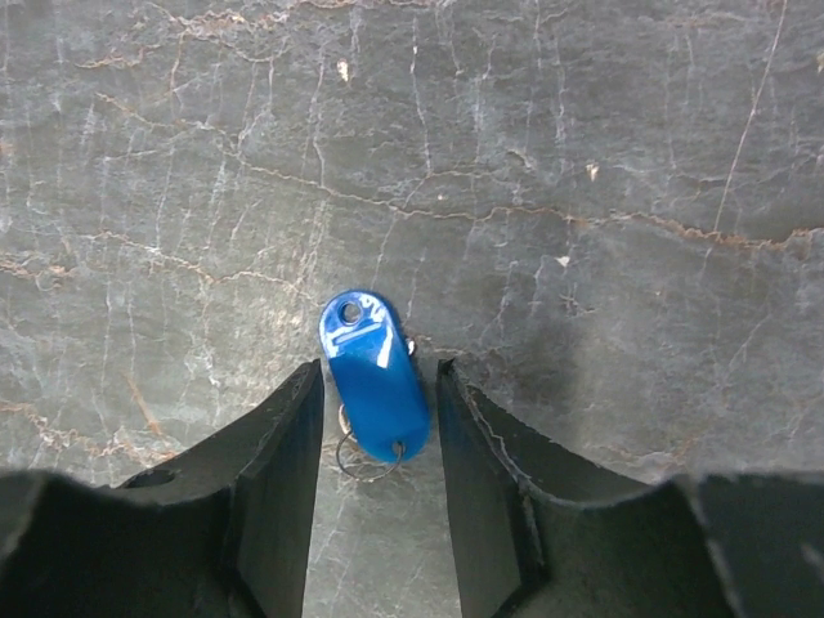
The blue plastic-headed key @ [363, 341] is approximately 2.1 cm in width.
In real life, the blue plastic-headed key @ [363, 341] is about 4.9 cm long.
